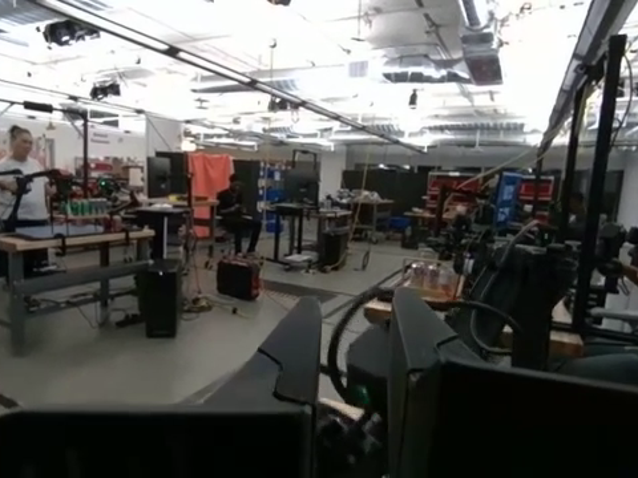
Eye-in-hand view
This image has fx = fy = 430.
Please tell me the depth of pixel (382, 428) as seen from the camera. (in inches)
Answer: That's 14.3 in.
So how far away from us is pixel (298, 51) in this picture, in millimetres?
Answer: The camera is 5338 mm from pixel (298, 51).
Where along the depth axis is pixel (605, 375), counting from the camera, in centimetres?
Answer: Roughly 170.7 cm from the viewpoint.
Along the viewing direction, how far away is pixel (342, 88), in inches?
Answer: Its depth is about 231.9 in.
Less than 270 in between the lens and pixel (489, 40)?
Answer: Yes
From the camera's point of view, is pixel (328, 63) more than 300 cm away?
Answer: Yes
